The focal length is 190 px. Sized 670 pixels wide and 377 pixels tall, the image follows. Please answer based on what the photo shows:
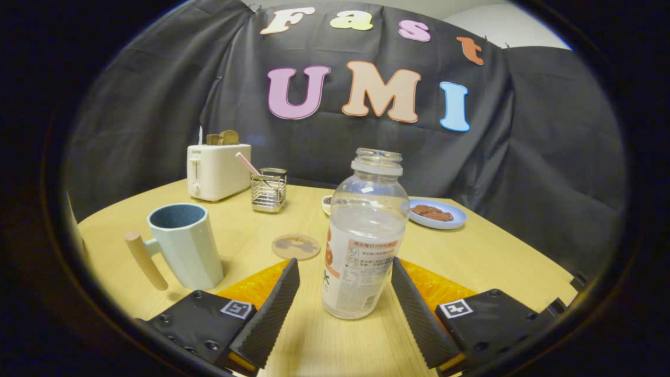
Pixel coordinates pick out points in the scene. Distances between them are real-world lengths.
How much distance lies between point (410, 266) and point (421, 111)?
81.3cm

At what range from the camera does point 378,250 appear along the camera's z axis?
4.57 inches

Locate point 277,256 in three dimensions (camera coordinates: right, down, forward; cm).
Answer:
(-8.4, 11.1, 25.1)

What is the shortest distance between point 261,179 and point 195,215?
9.33 inches

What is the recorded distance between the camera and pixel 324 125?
0.759 metres

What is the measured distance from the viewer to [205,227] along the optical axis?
0.152m

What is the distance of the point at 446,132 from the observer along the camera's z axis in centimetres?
72.2

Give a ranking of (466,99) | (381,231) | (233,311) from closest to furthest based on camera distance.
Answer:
(233,311)
(381,231)
(466,99)

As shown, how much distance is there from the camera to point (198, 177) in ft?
1.338

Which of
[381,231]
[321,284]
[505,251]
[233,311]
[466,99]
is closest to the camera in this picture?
[233,311]

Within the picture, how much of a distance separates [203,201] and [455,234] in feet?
2.172

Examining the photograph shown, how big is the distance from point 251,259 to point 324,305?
0.133 meters

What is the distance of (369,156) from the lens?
12.1 centimetres

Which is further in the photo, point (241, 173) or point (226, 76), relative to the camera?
point (226, 76)

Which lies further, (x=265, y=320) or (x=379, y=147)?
(x=379, y=147)

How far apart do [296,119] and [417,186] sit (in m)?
0.625

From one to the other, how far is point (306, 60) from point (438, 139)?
2.424 feet

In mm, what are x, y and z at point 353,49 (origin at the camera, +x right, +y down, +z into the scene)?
(64, -743, 660)

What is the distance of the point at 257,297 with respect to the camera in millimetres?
83

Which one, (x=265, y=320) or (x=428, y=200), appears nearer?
(x=265, y=320)

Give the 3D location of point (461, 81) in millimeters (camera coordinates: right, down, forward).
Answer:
(619, -624, 654)

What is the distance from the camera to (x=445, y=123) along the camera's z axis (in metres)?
0.714

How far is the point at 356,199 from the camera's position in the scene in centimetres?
12.0
